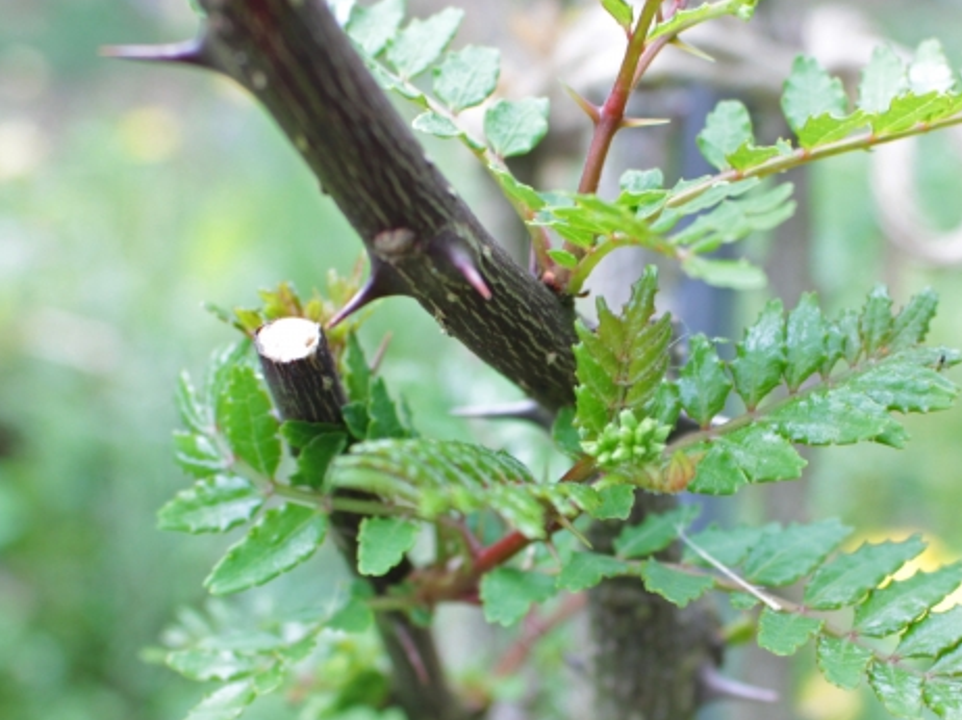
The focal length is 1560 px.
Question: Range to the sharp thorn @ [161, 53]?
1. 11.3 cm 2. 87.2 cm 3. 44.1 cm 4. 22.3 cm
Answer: 4.

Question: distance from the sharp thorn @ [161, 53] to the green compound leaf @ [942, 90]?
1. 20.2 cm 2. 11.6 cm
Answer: 2.

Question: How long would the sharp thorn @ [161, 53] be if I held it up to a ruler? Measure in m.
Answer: 0.014 m

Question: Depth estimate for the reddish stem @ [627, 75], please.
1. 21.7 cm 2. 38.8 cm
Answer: 1.

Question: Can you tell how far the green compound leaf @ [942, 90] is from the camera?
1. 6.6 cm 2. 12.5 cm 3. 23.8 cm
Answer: 3.

